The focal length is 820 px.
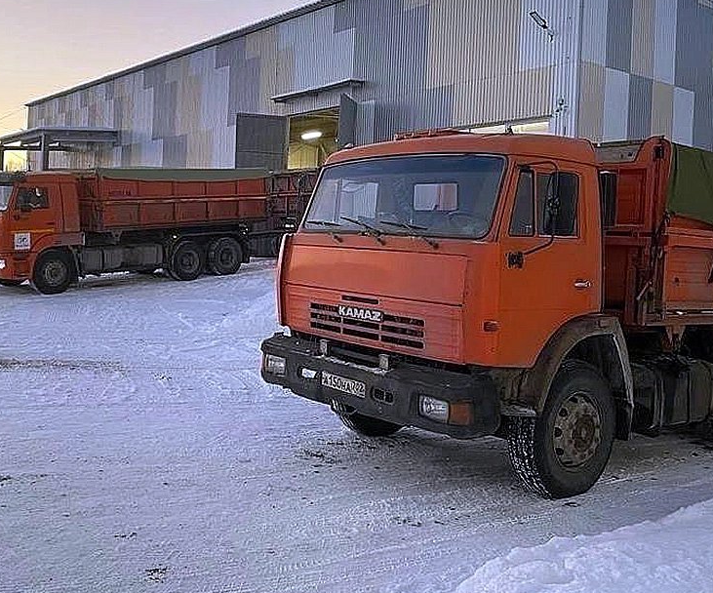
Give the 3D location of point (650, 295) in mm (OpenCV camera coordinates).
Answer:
(2213, -15, 6329)

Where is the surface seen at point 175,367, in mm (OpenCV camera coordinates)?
(-2211, 860, 10003)

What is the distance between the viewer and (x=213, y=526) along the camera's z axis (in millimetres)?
5090

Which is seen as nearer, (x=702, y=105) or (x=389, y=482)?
(x=389, y=482)

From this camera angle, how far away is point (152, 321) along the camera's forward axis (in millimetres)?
13454

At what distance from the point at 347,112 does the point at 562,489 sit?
60.4 ft

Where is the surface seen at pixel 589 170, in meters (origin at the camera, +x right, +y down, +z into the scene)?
(1.66, -0.90, 5.92)

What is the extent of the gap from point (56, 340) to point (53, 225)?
5748 mm

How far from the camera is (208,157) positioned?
31.2 meters

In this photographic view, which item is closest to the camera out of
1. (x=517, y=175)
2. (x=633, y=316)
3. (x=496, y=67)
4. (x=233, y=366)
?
(x=517, y=175)

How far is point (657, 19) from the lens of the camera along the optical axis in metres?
19.8

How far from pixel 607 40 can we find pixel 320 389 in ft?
49.3

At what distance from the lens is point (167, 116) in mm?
34516

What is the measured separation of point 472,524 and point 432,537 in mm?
391

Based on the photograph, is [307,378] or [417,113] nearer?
[307,378]

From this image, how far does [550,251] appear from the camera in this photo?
5.57m

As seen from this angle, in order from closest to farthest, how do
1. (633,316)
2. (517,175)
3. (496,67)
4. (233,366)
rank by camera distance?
(517,175)
(633,316)
(233,366)
(496,67)

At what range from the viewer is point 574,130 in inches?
696

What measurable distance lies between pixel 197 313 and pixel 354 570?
1011 cm

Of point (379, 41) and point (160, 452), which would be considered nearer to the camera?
point (160, 452)

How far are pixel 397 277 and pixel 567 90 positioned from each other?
13766mm

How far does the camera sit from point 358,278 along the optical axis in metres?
5.79

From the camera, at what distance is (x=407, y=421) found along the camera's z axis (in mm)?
5436
